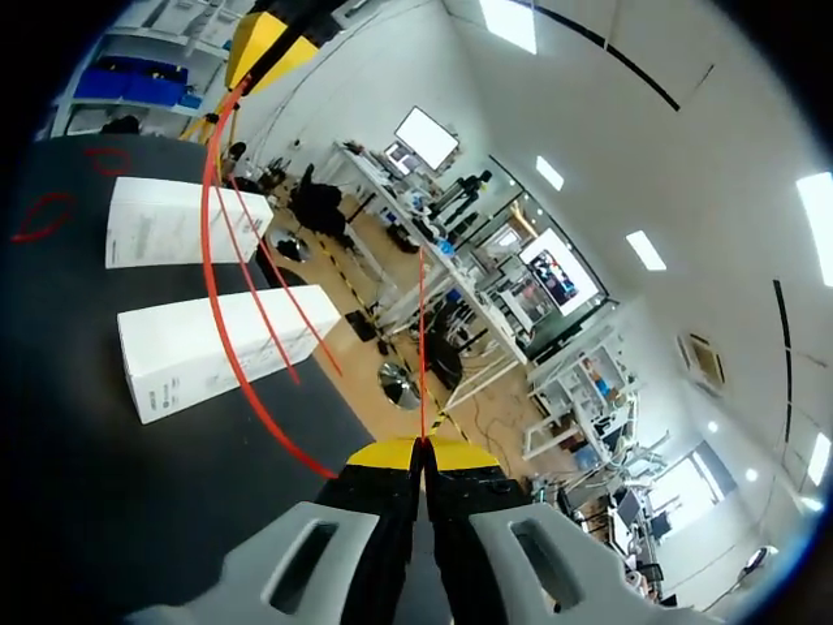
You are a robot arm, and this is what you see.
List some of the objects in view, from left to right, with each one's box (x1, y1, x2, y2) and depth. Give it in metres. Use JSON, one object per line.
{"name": "round metal stool base", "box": [269, 228, 311, 263], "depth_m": 1.847}
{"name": "black office chair", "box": [272, 164, 354, 262], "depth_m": 1.632}
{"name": "white workbench", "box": [320, 143, 528, 409], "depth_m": 1.887}
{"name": "round metal stool base", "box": [377, 362, 420, 410], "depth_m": 1.827}
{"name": "wall-mounted display screen", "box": [394, 107, 458, 171], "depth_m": 2.058}
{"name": "wall-mounted display screen", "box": [519, 229, 599, 316], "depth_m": 1.889}
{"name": "blue storage bin", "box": [573, 444, 600, 471], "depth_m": 3.811}

